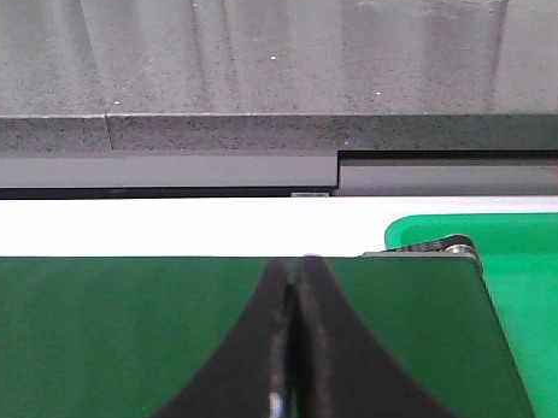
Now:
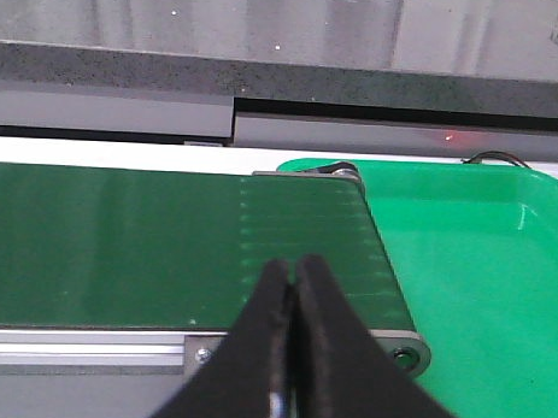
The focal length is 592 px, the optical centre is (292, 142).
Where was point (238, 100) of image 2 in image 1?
[341, 152]
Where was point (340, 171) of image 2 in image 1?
[454, 248]
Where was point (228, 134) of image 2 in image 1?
[333, 182]
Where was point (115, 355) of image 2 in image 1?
out of view
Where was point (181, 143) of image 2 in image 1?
[288, 195]
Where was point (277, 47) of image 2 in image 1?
[378, 93]
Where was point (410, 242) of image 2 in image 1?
[532, 308]
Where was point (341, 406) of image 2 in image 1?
on the gripper
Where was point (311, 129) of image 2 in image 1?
[418, 174]
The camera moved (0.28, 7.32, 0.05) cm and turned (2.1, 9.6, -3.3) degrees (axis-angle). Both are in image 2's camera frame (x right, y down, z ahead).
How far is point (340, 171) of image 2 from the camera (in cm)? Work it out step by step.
Match in image 1: (454, 248)
Lens distortion: small
With the camera's turn undone = (454, 248) rotated by (-2.1, -9.6, 3.3) degrees = (345, 273)
Shift in y = 273 - 171 = 102 px
Pixels from centre = 273 - 142 = 131 px
Depth = (focal length · move down - pixels from centre · move ahead) / shift = (592 · 7.32 - 131 · 0.05) / 102 = (4333.44 - 6.55) / 102 = 4326.89 / 102 = 42.4 cm
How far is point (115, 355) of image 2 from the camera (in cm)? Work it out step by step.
Match in image 1: out of view, so can't triangulate
Estimated depth ≈ 26.7 cm
